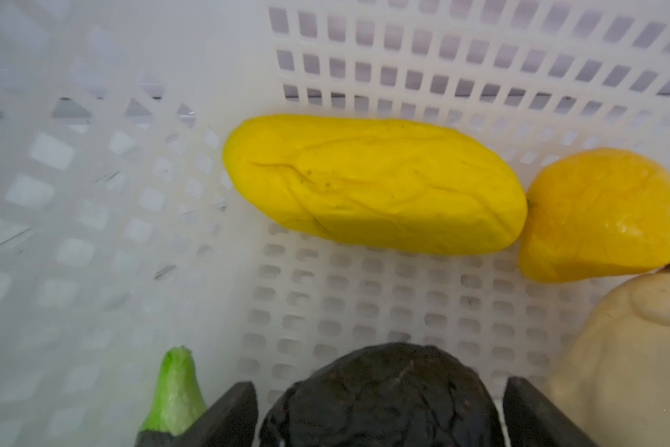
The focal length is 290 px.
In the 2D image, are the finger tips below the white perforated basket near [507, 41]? Yes.
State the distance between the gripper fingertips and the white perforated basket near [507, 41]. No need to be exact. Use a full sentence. The straight-line distance between the gripper tips and the white perforated basket near [507, 41] is 0.12 metres.
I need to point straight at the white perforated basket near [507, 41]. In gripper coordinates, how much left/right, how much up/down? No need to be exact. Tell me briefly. You'd move 0.05 metres to the right and 0.10 metres up.
